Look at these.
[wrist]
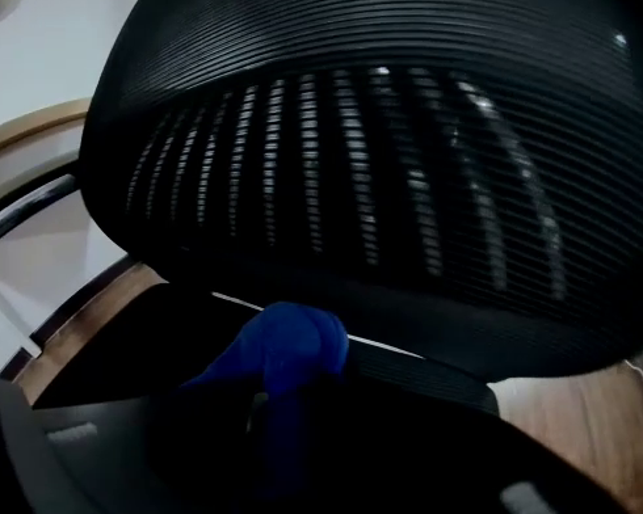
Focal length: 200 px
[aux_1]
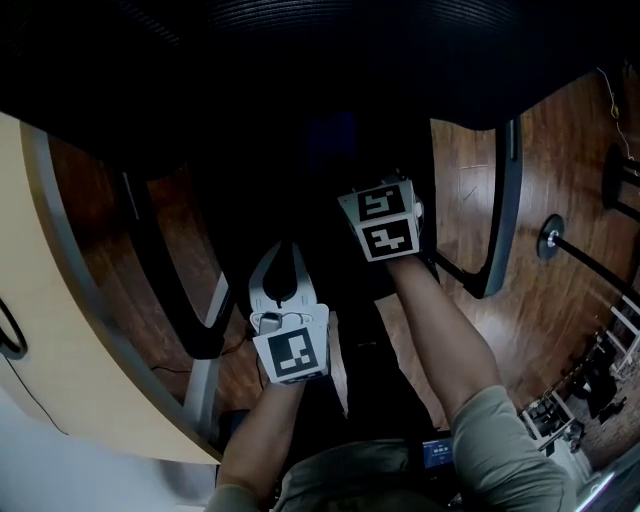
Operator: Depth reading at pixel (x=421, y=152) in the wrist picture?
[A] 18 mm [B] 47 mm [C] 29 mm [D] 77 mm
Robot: [D]
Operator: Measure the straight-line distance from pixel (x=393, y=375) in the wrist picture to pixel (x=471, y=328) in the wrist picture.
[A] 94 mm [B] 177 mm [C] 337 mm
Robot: [A]
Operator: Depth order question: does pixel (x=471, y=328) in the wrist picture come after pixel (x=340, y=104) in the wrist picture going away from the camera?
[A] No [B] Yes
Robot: [B]
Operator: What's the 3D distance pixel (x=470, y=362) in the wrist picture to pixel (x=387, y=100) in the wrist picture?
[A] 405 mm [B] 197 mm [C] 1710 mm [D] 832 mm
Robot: [B]
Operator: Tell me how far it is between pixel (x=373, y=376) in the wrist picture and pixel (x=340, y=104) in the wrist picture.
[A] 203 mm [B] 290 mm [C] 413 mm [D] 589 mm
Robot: [A]
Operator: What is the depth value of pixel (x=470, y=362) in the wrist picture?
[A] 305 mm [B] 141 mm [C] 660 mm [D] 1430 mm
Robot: [B]
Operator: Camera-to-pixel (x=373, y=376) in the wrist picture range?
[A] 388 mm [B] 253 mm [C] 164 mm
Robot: [C]
